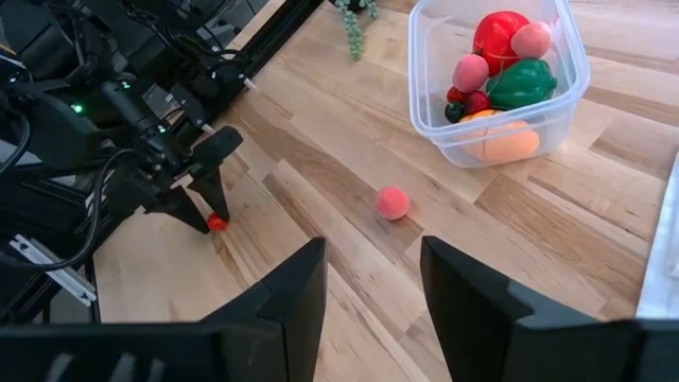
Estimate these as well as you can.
Is the small pink ball at 393,203 more than 0.54 inches in width?
[A] Yes
[B] No
A
Does the pink fruit at 470,74 have a width larger than 2 inches?
[A] Yes
[B] No
B
What is the depth value of the green pepper at 522,86?
[A] 18 inches
[B] 7 inches
[C] 11 inches
[D] 27 inches
C
Could you work out the distance between the green pepper at 522,86 and the small pink ball at 393,203?
[A] 3 inches
[B] 6 inches
B
